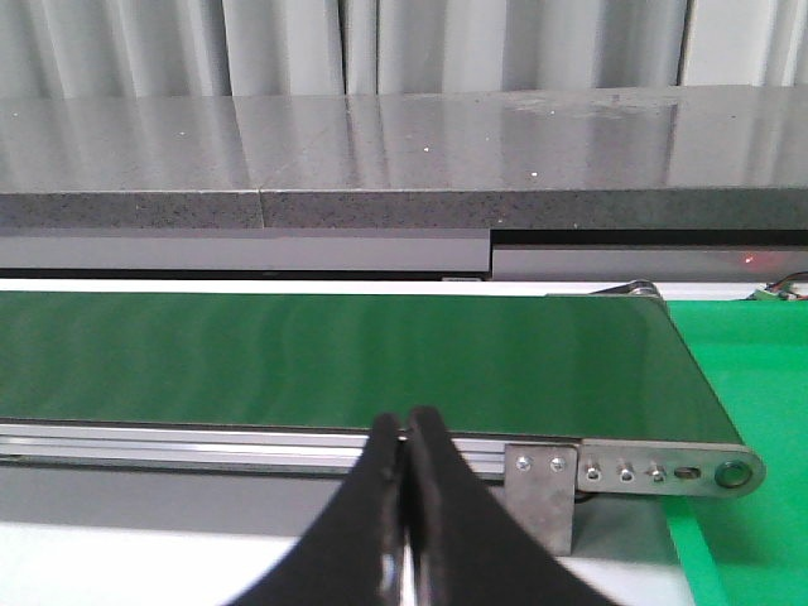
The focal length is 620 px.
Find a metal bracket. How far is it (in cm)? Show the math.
Position in the image: (539, 470)
Edges: (505, 497), (573, 500)
Span in the image = √((573 - 505)² + (500 - 497)²) = 68 px
True span ≈ 3.2 cm
Depth = focal length × true span / span in the image = 620 × 3.2 / 68 = 29.2 cm
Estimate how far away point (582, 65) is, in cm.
111.1
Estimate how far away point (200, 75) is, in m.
1.236
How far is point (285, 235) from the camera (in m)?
0.626
